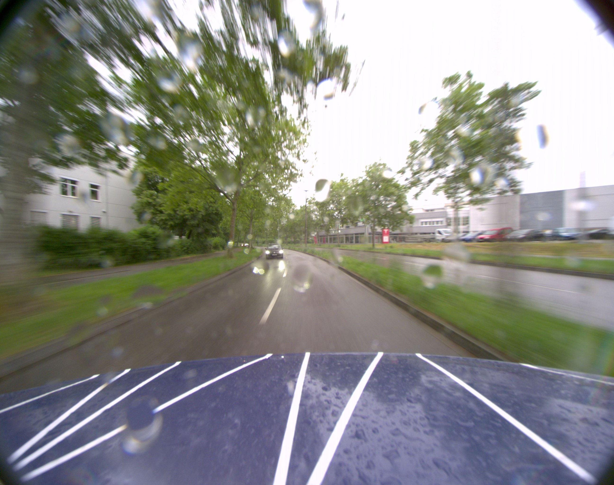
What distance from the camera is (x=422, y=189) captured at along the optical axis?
1658 centimetres

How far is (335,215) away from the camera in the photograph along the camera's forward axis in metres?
44.7

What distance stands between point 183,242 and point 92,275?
15853 mm

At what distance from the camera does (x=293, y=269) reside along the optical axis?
13.7m

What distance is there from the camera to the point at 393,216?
3006 cm

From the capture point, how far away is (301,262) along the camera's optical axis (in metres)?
18.0

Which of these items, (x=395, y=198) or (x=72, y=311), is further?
(x=395, y=198)

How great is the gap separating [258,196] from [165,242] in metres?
15.1

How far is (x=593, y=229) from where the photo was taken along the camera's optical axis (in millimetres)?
40171

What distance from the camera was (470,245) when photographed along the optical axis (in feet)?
76.0

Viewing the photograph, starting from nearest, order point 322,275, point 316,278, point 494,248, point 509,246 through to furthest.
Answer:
point 509,246 → point 316,278 → point 322,275 → point 494,248

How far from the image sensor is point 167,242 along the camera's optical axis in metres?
21.7

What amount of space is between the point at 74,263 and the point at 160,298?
10.3 metres

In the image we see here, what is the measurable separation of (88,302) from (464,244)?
29773mm

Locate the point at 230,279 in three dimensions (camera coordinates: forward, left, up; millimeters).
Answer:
(10658, 3835, -1708)

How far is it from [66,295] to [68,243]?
831cm

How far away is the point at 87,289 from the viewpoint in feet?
24.7

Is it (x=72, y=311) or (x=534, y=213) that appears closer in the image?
(x=72, y=311)

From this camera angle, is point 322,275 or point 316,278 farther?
point 322,275

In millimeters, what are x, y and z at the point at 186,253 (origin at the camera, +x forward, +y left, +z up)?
(26246, 14820, -1001)

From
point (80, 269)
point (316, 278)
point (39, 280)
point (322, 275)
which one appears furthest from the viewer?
point (80, 269)

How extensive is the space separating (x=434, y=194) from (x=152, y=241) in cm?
2690

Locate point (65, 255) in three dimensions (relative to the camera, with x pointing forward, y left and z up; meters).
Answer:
(11.72, 13.19, -0.59)
